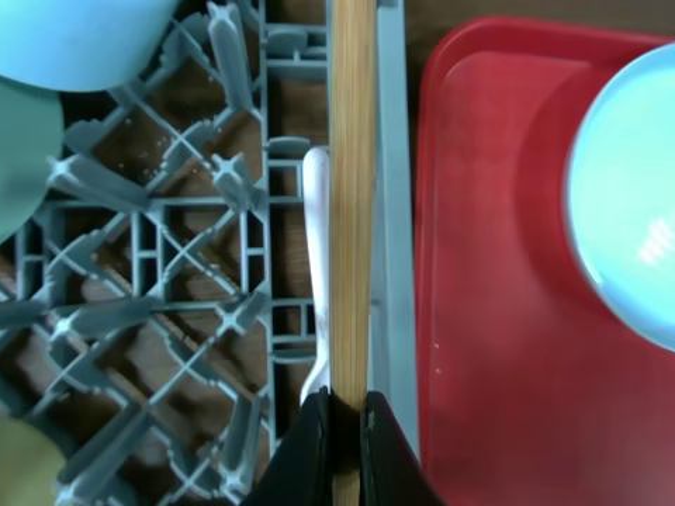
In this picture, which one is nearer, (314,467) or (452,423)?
(314,467)

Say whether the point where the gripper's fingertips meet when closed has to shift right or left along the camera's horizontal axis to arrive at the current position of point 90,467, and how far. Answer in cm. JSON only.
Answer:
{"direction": "left", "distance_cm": 8.6}

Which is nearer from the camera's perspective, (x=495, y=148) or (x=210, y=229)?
(x=210, y=229)

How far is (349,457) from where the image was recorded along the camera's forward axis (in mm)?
86

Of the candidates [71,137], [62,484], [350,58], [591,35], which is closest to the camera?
[350,58]

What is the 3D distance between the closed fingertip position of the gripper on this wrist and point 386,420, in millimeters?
20

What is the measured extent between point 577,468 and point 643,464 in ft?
0.145

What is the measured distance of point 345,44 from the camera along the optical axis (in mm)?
64

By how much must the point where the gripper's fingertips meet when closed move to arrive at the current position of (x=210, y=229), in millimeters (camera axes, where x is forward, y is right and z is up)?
(125, -62, 45)

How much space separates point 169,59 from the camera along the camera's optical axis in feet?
0.731

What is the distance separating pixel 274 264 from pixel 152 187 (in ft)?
0.234

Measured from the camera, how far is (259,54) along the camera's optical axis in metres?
0.237

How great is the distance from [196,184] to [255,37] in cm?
8.4

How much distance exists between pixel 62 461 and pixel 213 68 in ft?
0.640

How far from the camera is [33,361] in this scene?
0.751ft

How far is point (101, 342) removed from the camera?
0.214 metres

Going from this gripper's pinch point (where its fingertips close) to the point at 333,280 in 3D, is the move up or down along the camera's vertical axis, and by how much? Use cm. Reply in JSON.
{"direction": "up", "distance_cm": 2.9}

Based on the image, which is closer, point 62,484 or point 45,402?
point 62,484

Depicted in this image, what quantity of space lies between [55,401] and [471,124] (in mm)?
264

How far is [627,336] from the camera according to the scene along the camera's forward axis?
0.886 feet

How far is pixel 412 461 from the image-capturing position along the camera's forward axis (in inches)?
2.53

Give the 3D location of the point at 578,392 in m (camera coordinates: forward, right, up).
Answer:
(0.265, 0.143, -0.083)

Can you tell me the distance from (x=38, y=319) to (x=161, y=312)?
0.054 m

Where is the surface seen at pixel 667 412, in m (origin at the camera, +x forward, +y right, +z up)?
(0.272, 0.203, -0.098)

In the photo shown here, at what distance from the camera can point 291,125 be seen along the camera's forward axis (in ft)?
0.804

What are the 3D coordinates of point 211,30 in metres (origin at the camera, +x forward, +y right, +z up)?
(0.157, -0.043, 0.076)

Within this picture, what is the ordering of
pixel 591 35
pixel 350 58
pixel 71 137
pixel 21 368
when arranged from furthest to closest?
pixel 591 35 → pixel 21 368 → pixel 71 137 → pixel 350 58
